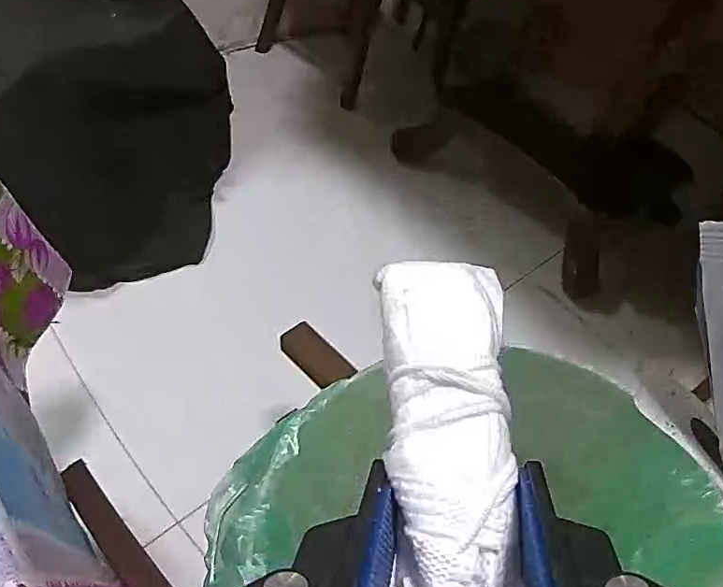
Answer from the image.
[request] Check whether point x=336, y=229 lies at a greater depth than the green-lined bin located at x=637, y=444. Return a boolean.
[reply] true
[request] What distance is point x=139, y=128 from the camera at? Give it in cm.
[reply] 102.7 centimetres
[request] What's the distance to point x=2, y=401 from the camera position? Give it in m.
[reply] 0.273 metres
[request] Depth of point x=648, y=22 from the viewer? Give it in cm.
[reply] 63.2 centimetres
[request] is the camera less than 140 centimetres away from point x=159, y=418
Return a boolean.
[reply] true
